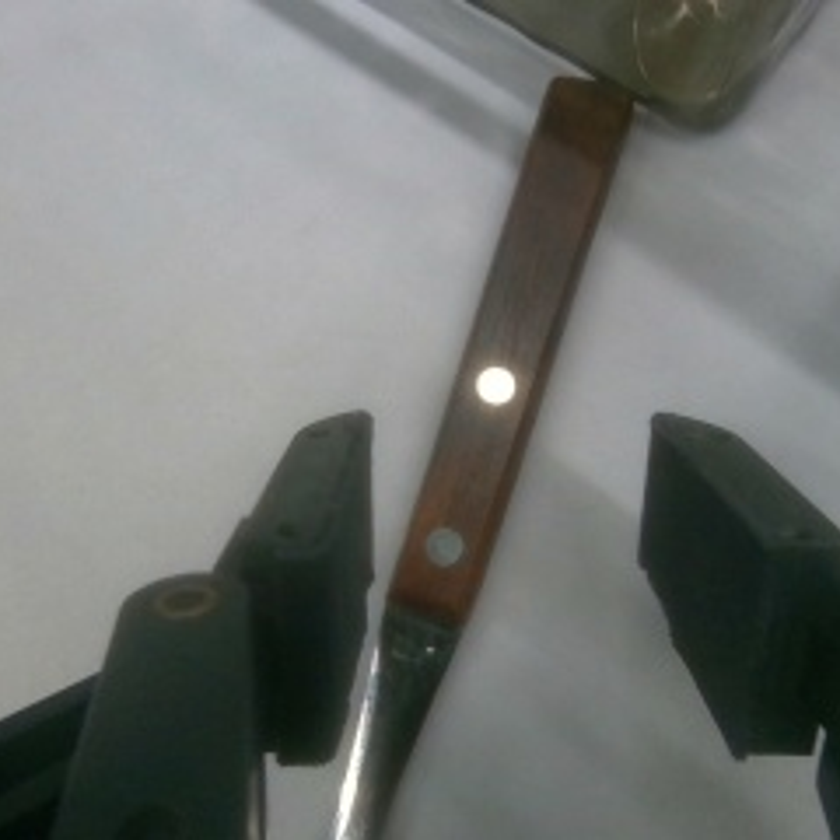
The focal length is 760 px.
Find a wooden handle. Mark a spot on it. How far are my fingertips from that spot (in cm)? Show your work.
Where the fingertips would meet: pixel (499, 464), depth ≈ 11.2 cm
Wooden handle: pixel (582, 127), depth ≈ 13.4 cm
Forward = object depth - fingertip depth = 13.4 - 11.2 = 2.2 cm
Right of the fingertips ≈ 1.6 cm
Down from the fingertips ≈ -5.8 cm
Straight-line distance = √(forward² + right² + down²) = √(2.2² + 1.6² + (-5.8)²) = 6.4 cm
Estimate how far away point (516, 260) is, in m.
0.129
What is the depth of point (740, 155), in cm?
14.2
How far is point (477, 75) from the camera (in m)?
0.150
